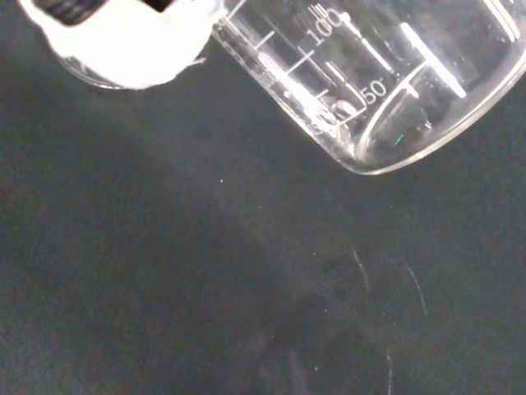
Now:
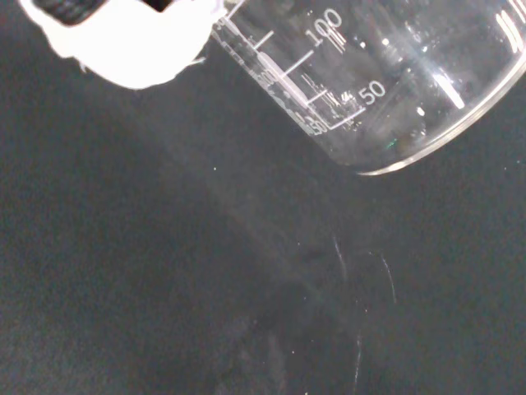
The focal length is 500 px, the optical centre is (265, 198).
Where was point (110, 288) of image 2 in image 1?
[119, 304]
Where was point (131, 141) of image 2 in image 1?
[136, 156]
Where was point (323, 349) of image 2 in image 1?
[349, 365]
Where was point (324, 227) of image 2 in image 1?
[340, 235]
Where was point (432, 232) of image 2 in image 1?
[460, 237]
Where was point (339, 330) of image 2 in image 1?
[365, 344]
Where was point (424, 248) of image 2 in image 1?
[452, 254]
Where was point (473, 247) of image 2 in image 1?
[507, 252]
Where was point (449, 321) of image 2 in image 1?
[488, 333]
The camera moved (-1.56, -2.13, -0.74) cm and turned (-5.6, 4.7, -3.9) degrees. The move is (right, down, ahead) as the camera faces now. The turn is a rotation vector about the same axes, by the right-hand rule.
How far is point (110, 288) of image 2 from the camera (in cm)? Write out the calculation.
Same point in image 1: (119, 304)
Lens distortion: small
Without the rotation = (119, 304) rotated by (5.6, -4.7, 3.9) degrees = (70, 244)
Shift in y = 244 - 288 = -44 px
Pixels from centre = 244 - 198 = 46 px
Depth = (focal length * move down - pixels from centre * move ahead) / shift = (500 * (-2.13) - 46 * (-0.74)) / (-44) = (-1065 - (-34.04)) / (-44) = -1030.96 / (-44) = 23.4 cm
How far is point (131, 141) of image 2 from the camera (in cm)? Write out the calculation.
Same point in image 1: (136, 156)
Lens distortion: small
Without the rotation = (136, 156) rotated by (5.6, -4.7, 3.9) degrees = (94, 94)
Shift in y = 94 - 141 = -47 px
Pixels from centre = 94 - 198 = -104 px
Depth = (focal length * move down - pixels from centre * move ahead) / shift = (500 * (-2.13) - (-104) * (-0.74)) / (-47) = (-1065 - 76.96) / (-47) = -1141.96 / (-47) = 24.3 cm
